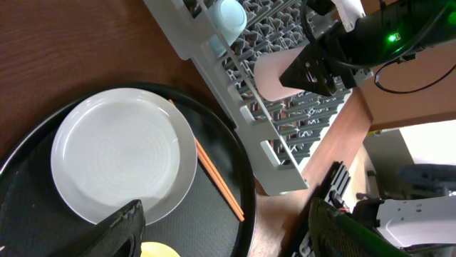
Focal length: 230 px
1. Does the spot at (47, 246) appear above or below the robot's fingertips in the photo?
Below.
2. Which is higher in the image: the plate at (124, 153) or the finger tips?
The plate at (124, 153).
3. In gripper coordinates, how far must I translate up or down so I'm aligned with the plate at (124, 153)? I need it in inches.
3.9in down.
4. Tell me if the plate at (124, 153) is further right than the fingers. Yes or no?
No.
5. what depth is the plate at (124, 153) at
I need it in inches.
12.7in.
